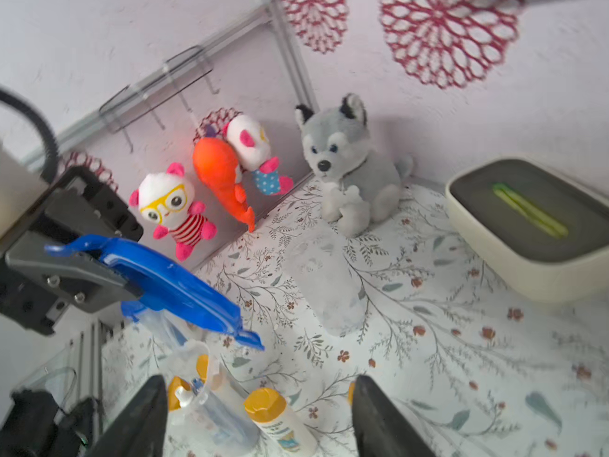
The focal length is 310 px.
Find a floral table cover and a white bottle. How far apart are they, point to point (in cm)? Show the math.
Floral table cover: pixel (557, 402), depth ≈ 30.7 cm
White bottle: pixel (268, 407), depth ≈ 31.1 cm
Gap in the image plane ≈ 28.5 cm
Depth gap = 31.1 − 30.7 = 0.4 cm
Distance = √(gap in the image plane² + depth gap²) = √(28.5² + 0.4²) = 28.5 cm
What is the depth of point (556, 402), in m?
0.308
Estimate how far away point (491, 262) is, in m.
0.414
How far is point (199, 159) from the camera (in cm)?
68.4
